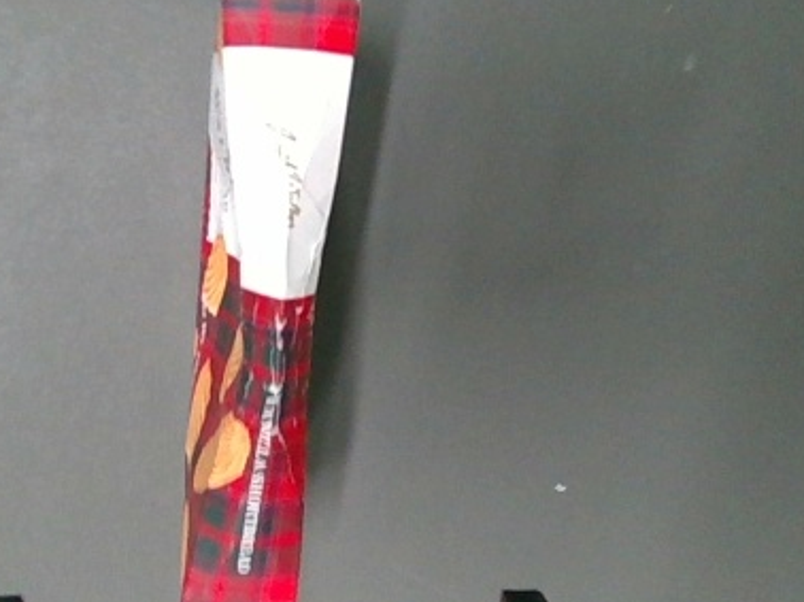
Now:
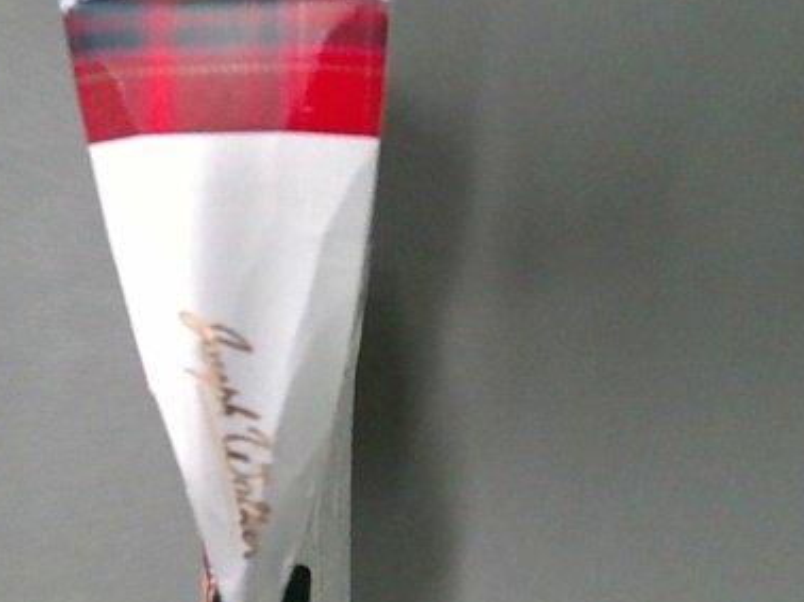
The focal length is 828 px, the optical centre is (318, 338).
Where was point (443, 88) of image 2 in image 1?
[367, 8]
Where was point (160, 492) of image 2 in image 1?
[101, 290]
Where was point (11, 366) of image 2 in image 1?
out of view
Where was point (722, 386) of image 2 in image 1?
[540, 276]
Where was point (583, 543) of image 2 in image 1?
[421, 381]
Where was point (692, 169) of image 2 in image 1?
[543, 105]
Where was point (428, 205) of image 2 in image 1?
hidden
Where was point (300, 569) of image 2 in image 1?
on the gripper
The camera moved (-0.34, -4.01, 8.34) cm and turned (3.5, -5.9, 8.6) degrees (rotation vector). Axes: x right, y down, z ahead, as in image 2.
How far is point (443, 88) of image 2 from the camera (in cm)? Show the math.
Same point in image 1: (367, 8)
Lens distortion: small
With the camera's turn undone = (367, 8) rotated by (-3.5, 5.9, -8.6) degrees = (405, 53)
Parallax in x = 405 - 443 = -38 px
Pixels from centre = 405 - 318 = 87 px
Depth = (focal length · move right - pixels from centre · move ahead) / parallax = (828 · (-0.34) - 87 · 8.34) / (-38) = (-281.52 - 725.58) / (-38) = -1007.1 / (-38) = 26.5 cm
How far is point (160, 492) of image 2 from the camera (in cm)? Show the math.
Same point in image 1: (101, 290)
Lens distortion: small
With the camera's turn undone = (101, 290) rotated by (-3.5, 5.9, -8.6) degrees = (189, 367)
Parallax in y = 367 - 492 = -125 px
Pixels from centre = 367 - 338 = 29 px
Depth = (focal length · move down - pixels from centre · move ahead) / parallax = (828 · (-4.01) - 29 · 8.34) / (-125) = (-3320.28 - 241.86) / (-125) = -3562.14 / (-125) = 28.5 cm
